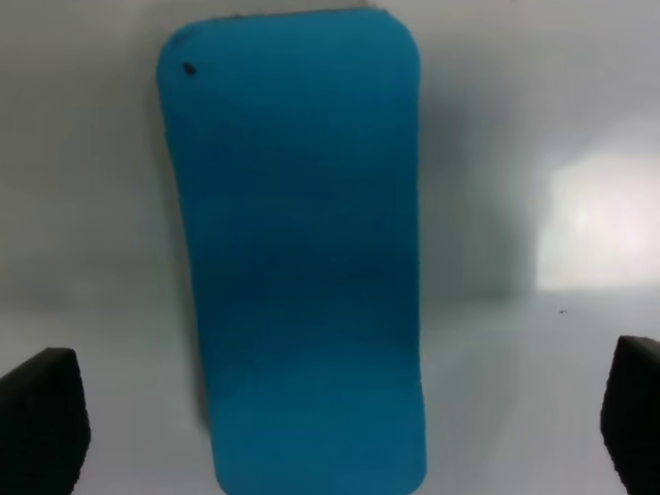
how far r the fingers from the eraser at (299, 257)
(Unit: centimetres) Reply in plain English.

About 3 cm from the eraser at (299, 257).

